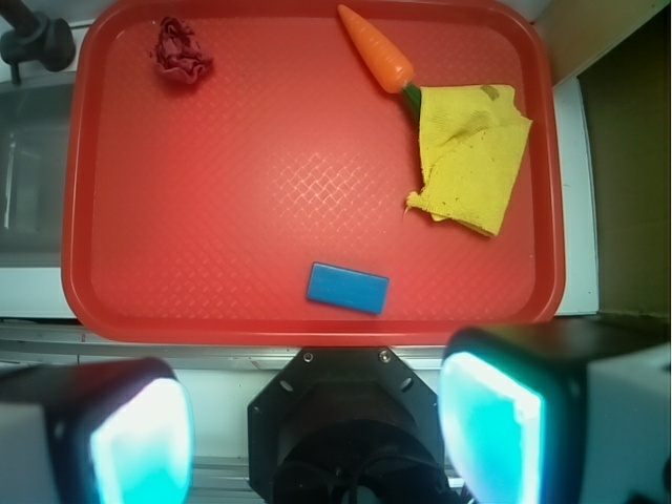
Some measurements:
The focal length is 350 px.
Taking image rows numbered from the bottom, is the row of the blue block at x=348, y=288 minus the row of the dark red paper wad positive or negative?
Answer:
negative
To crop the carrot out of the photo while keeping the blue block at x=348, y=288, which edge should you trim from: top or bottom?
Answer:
top
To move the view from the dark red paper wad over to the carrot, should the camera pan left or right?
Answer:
right
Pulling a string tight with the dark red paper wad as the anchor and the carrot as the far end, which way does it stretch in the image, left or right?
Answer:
right
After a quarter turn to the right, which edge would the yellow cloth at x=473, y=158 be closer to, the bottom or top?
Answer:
bottom
